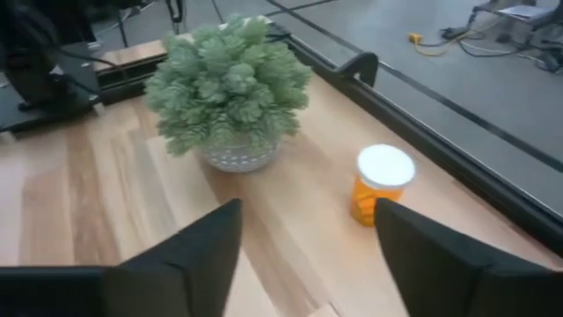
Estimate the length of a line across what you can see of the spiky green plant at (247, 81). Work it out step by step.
True span ≈ 13.9 cm
Edges: (152, 109), (302, 65)
Span in the image = √((302 - 152)² + (109 - 65)²) = 156 px
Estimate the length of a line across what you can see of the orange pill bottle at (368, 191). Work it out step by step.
True span ≈ 7.6 cm
Edges: (352, 216), (398, 148)
Span in the image = √((398 - 352)² + (216 - 148)²) = 82 px
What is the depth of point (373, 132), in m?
0.35
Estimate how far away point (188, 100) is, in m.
0.23
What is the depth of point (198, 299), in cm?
6.6
